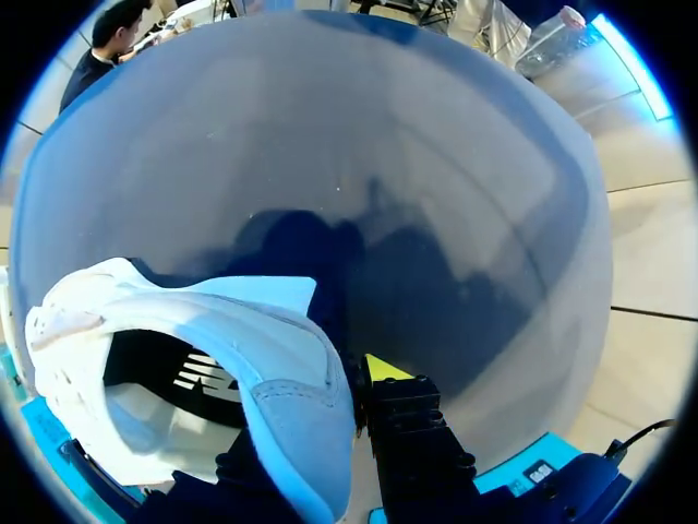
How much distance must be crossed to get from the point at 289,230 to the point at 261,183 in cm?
4.1

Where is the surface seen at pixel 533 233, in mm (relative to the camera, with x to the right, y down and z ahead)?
(204, -38, 189)

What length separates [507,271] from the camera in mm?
182

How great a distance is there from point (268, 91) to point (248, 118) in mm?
34

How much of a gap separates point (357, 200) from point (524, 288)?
191mm

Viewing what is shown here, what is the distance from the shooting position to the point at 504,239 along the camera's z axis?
0.18 m

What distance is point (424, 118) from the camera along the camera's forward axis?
168mm

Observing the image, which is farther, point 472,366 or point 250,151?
point 472,366

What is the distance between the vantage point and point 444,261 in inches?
6.70

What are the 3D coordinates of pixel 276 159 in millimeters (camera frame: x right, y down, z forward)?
(-51, -79, 151)

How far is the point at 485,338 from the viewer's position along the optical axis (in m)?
0.18

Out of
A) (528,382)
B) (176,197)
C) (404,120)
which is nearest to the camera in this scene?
(176,197)

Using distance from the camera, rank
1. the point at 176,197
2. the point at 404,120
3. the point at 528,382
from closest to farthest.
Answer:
the point at 176,197, the point at 404,120, the point at 528,382

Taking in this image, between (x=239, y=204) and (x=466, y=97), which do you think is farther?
(x=466, y=97)

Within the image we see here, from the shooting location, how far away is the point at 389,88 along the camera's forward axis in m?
0.16

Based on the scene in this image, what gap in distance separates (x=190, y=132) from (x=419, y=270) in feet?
0.73

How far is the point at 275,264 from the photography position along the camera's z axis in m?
0.15

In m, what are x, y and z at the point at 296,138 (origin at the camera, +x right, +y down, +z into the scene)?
(-0.038, -0.098, 0.153)

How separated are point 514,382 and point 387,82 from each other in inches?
13.51

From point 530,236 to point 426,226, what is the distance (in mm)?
136

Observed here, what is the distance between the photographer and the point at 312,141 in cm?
15.4

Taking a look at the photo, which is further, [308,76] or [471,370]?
[471,370]

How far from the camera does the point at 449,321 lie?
0.17m
